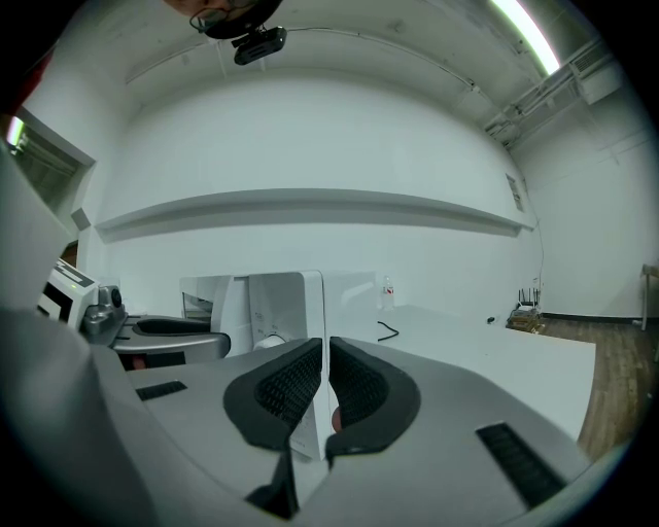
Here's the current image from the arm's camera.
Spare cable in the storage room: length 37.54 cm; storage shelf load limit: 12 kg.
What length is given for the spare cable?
37.54 cm
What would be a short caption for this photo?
Robot gripper in a white room
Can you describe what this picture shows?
A fisheye view past a grey gripper with black textured pads shows a white table with a white boxy object on it, in a white-walled room with a wood-look floor.
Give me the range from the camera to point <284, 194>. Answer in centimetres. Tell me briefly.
Point <284, 194> sits about 83.9 centimeters away.
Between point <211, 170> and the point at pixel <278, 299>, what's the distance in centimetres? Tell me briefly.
That's roughly 107.4 centimeters.
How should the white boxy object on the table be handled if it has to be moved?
Hold it securely from both sides and keep it upright.
